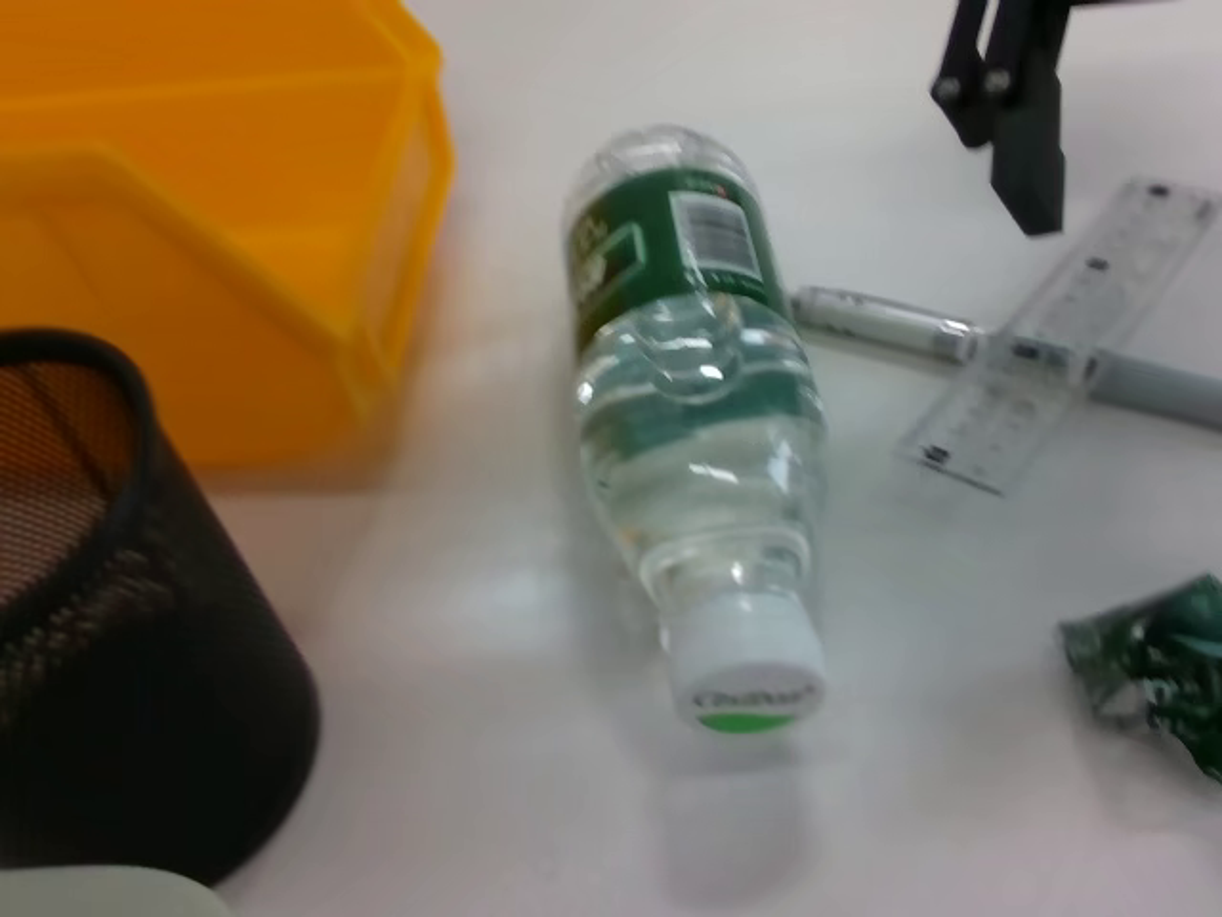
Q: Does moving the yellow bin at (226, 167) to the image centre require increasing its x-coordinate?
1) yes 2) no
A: 1
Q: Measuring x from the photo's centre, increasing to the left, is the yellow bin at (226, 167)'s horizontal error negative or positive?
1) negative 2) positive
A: 2
